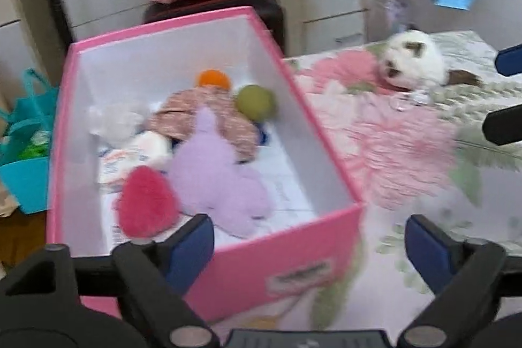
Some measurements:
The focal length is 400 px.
Operator: Which half of the photo, left or right, would you crop off to get rid of the white-and-brown plush cat? Answer in JSON.
Robot: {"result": "right"}
Operator: If the aim is to nudge the tissue pack so it ends up nearer the orange ball at (210, 79), should the gripper contact the tissue pack on its left or right side from the camera's perspective? Answer in JSON.
Robot: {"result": "left"}
Operator: Printed on a clear overhead transparency and flipped over, which side of the white-and-brown plush cat would the tissue pack show up on, left or right? Answer in JSON.
Robot: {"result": "right"}
Operator: In a left-right mirrored copy of this photo, which side shows the floral cloth at (505, 183), left or right? Answer in JSON.
Robot: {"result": "left"}
